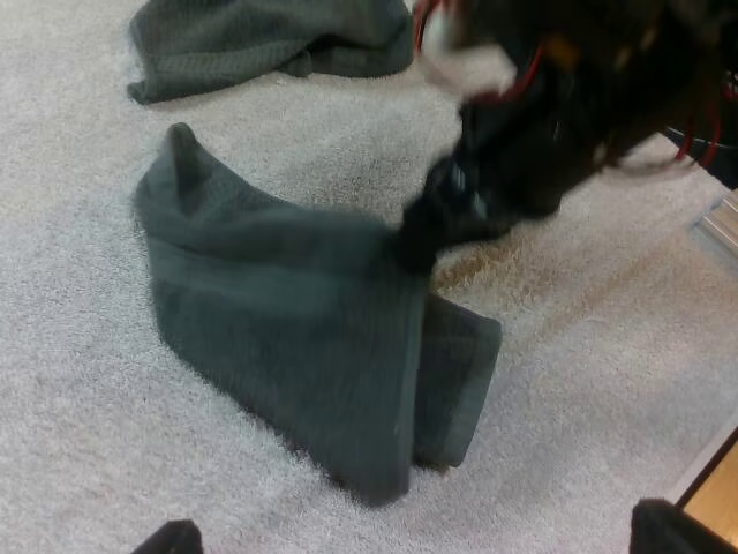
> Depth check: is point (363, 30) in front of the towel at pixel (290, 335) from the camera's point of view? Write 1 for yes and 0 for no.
0
